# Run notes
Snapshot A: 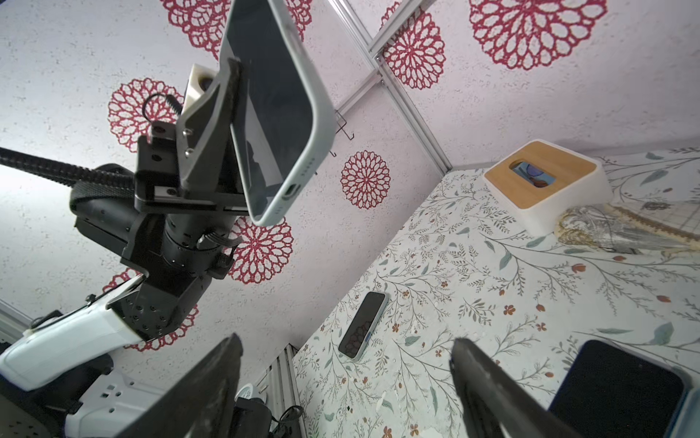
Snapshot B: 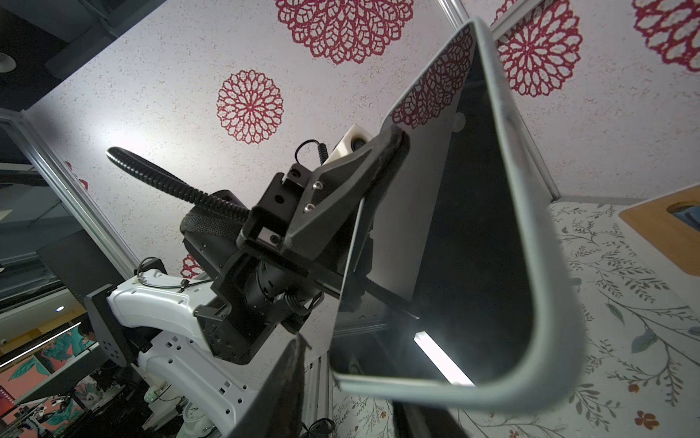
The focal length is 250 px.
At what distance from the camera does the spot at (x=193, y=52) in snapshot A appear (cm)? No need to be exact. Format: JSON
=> {"result_cm": 59}
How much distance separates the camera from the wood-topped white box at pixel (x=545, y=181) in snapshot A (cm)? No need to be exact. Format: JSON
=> {"result_cm": 41}
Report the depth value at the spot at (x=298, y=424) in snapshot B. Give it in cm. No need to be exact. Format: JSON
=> {"result_cm": 8}
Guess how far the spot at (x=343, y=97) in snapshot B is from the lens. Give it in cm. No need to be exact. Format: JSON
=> {"result_cm": 64}
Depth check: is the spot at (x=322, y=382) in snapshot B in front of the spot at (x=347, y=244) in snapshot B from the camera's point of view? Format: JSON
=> {"result": false}
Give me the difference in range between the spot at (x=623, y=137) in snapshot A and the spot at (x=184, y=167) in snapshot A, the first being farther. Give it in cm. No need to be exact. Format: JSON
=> {"result_cm": 27}
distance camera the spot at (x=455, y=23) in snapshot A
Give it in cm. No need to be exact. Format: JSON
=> {"result_cm": 52}
